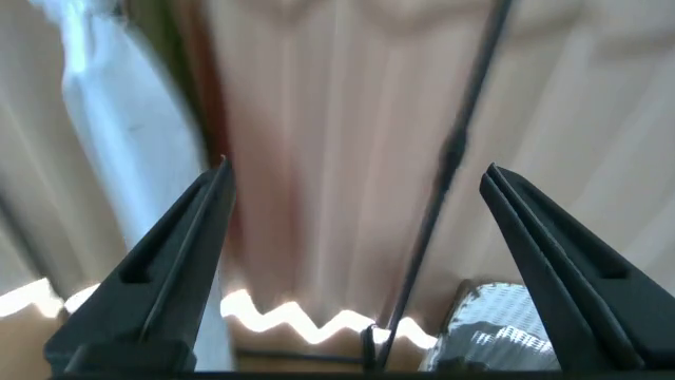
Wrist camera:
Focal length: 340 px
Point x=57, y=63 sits 0.60 m from the camera.
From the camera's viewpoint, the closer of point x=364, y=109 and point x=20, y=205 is point x=364, y=109.
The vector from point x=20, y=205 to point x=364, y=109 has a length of 0.80 m.
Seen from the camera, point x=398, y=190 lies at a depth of 0.75 m.
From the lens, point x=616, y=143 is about 0.66 m away.
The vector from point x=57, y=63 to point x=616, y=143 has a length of 1.04 m.
